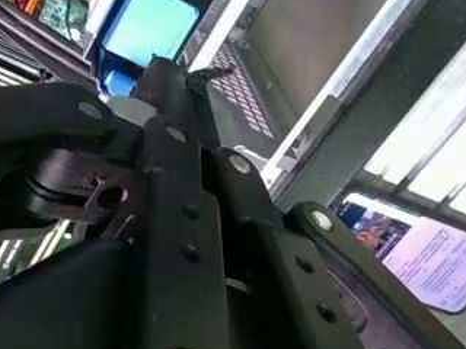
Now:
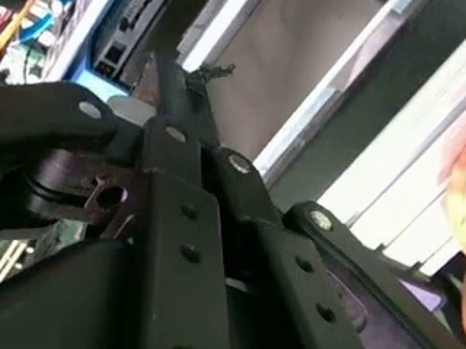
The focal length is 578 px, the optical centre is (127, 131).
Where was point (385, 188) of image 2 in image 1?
[449, 134]
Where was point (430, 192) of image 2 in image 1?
out of view
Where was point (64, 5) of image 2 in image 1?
out of view
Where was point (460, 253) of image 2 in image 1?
out of view
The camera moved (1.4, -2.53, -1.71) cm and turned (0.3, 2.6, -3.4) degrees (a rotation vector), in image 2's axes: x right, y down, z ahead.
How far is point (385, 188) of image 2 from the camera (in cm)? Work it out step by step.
Match in image 1: (449, 134)
Lens distortion: small
Corrected for the turn = (449, 134) rotated by (-0.3, -2.6, 3.4) degrees = (415, 155)
Disparity in y = 155 - 188 = -33 px
Pixels from centre = 155 - 131 = 24 px
Depth = (focal length * move down - pixels from centre * move ahead) / disparity = (578 * (-2.53) - 24 * (-1.71)) / (-33) = (-1462.34 - (-41.04)) / (-33) = -1421.3 / (-33) = 43.1 cm
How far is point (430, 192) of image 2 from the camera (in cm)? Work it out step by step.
Match in image 1: out of view, so can't triangulate
Depth by eye: about 42.7 cm
